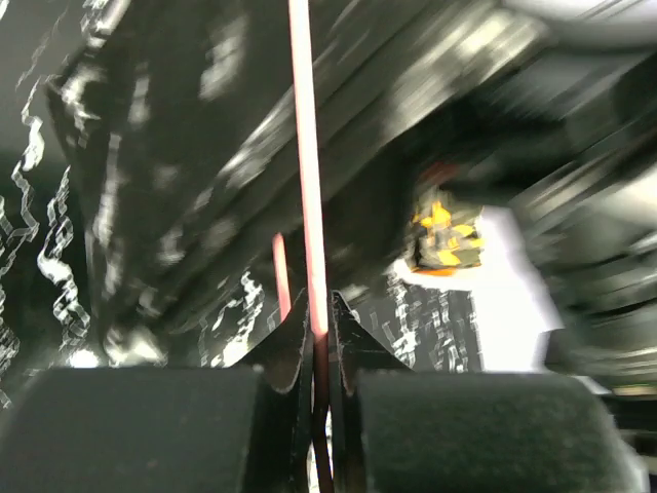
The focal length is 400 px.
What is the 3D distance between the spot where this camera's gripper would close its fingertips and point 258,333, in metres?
0.39

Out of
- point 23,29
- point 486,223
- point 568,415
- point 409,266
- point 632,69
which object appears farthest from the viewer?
point 486,223

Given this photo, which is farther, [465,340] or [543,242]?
[465,340]

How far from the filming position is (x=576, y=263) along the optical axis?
0.492 feet

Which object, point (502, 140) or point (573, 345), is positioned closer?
point (502, 140)

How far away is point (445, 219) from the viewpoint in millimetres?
703

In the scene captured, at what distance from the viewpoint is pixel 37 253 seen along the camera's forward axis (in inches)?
14.89

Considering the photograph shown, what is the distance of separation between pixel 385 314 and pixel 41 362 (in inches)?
19.12

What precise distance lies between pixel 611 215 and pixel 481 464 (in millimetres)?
139

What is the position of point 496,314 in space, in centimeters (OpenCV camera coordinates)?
(36.2, 14.0, 86.6)

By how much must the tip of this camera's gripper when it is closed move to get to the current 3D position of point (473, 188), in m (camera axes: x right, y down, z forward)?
(0.059, -0.044, 0.010)

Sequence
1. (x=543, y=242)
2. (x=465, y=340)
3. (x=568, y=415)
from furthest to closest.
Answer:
(x=465, y=340) > (x=543, y=242) > (x=568, y=415)

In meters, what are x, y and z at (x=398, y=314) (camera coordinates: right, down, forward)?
(0.122, 0.115, 0.712)

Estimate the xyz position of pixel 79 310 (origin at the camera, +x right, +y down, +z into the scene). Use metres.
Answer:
(-0.247, 0.059, 0.390)

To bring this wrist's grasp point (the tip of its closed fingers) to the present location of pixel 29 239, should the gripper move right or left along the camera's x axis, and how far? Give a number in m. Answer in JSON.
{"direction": "left", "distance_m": 0.284}

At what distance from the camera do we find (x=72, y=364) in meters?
0.38

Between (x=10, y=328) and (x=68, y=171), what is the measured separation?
6.42 inches

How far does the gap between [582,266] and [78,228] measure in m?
0.44

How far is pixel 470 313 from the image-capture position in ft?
2.87

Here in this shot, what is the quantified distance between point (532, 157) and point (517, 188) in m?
0.01

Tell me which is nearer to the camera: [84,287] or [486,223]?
[84,287]

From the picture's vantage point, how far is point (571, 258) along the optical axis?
0.488ft

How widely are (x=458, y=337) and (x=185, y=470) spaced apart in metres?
0.85

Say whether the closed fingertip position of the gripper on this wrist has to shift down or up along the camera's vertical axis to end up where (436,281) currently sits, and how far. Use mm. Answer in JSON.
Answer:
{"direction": "down", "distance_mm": 31}

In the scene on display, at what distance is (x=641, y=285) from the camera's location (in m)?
0.14

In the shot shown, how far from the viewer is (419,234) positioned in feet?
1.99

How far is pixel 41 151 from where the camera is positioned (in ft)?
1.31
